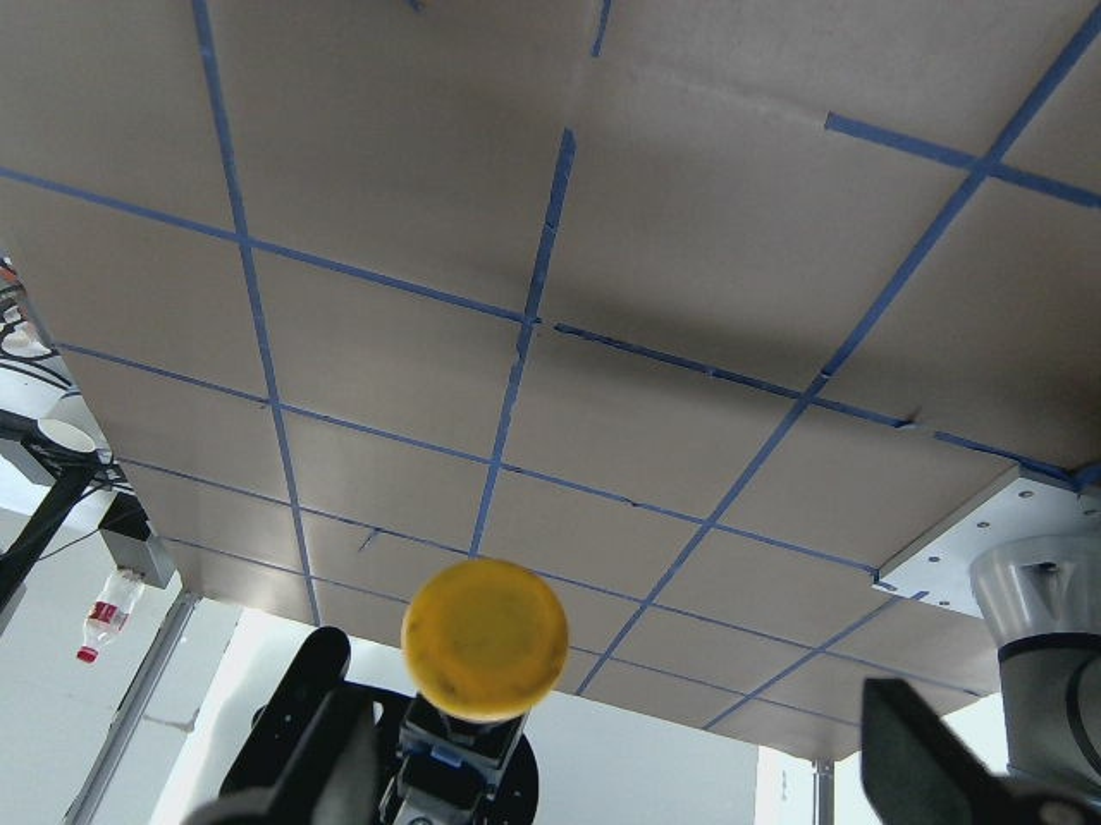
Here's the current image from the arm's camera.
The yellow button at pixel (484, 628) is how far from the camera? Looking through the camera, the yellow button at pixel (484, 628) is about 18 cm away.
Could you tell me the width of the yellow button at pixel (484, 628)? The width of the yellow button at pixel (484, 628) is 4 cm.
